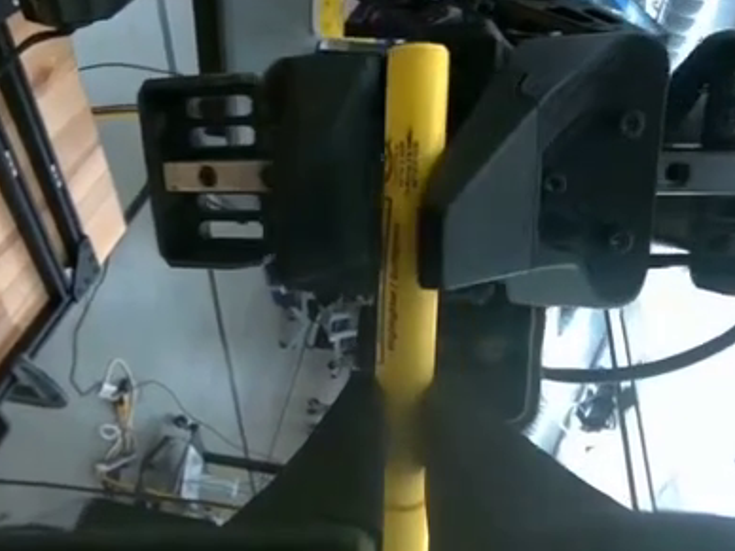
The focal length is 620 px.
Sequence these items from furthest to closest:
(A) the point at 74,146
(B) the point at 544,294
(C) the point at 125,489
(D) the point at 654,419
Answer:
(D) the point at 654,419 → (C) the point at 125,489 → (A) the point at 74,146 → (B) the point at 544,294

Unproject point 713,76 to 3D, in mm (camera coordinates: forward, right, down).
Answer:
(155, 84, -48)

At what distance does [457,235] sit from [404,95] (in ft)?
0.073

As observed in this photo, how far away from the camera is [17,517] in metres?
2.072

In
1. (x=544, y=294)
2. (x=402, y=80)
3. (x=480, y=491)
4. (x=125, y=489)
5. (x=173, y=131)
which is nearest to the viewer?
(x=480, y=491)

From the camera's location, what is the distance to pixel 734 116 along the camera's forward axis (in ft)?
0.514

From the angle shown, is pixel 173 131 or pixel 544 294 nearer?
pixel 544 294

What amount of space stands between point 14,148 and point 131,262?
7.268 ft

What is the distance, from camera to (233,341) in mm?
4272

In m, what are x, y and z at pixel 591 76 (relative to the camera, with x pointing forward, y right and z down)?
(0.132, 0.047, -0.041)

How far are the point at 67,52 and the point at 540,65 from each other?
70.0 cm

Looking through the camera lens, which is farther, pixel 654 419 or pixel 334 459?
pixel 654 419

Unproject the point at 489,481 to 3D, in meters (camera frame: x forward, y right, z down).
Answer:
(0.067, 0.013, 0.023)

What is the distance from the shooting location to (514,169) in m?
0.108

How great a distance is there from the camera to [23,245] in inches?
25.76

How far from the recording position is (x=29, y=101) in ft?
1.992

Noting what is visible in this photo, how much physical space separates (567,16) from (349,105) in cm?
17.6

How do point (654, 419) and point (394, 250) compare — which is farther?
point (654, 419)

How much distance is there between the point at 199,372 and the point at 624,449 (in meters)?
2.726

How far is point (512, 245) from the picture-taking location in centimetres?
11.2

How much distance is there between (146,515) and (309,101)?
8.994ft

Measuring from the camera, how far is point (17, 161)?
0.613 meters

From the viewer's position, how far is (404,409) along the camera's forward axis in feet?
0.312
